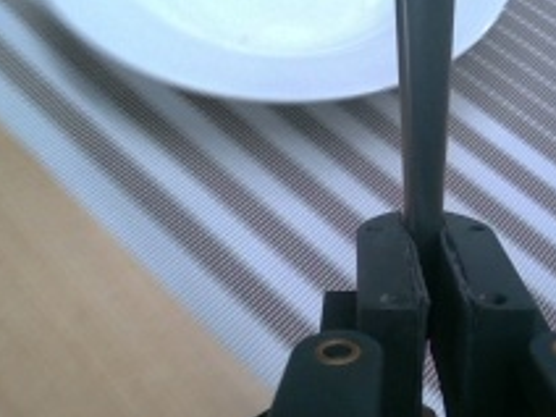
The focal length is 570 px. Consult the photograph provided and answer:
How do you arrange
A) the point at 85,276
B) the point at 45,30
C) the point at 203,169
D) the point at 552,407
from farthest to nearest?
the point at 45,30, the point at 203,169, the point at 85,276, the point at 552,407

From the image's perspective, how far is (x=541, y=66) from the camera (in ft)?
0.847

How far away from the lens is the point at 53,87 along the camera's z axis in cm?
25.7

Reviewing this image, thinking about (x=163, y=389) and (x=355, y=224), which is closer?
(x=163, y=389)

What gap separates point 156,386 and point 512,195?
155 mm

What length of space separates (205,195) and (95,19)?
77 mm

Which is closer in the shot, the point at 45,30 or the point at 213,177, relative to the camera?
the point at 213,177

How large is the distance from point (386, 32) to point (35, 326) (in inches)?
6.99

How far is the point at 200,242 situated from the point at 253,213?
2.3 cm

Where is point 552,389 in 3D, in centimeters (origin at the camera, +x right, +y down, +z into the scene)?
(3.0, 2.0, 5.8)

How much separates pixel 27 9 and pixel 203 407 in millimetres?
199

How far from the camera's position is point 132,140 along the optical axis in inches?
9.57

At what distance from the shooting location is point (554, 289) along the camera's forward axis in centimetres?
20.5

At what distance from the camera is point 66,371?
0.654 ft

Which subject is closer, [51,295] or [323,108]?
[51,295]

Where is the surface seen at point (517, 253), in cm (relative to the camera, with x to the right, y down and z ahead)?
(9.4, 1.8, 21.3)

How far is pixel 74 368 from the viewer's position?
0.655 ft

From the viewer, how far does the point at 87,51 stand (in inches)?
10.50

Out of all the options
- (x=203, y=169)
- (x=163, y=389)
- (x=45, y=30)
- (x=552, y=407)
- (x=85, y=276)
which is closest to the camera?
(x=552, y=407)

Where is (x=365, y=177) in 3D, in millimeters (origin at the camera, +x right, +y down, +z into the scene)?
(36, -13, 232)

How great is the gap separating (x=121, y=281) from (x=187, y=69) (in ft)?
0.262

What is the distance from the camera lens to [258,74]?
0.709 feet

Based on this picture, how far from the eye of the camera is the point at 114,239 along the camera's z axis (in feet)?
0.728
